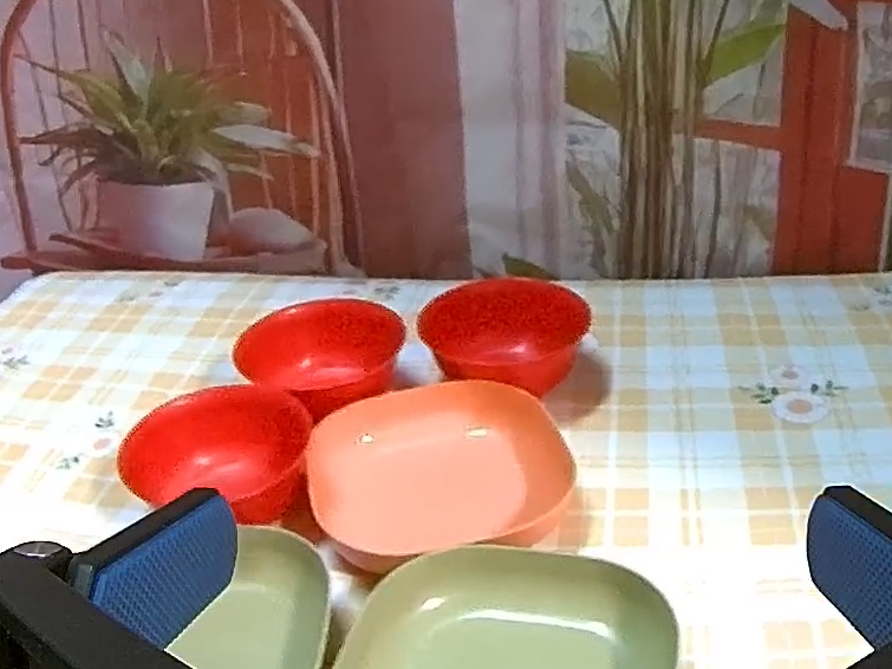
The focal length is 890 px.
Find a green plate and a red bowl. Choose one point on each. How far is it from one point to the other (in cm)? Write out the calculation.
Green plate: at (467, 641), depth ≈ 40.8 cm
Red bowl: at (513, 332), depth ≈ 64.8 cm
Difference in the image plane ≈ 14.1 cm
Depth difference = 64.8 - 40.8 = 24.0 cm
Straight-line distance = √(difference in the image plane² + depth difference²) = √(14.1² + 24.0²) = 27.8 cm
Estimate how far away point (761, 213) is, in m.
0.784
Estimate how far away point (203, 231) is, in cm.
88.4
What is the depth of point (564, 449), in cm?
50.2
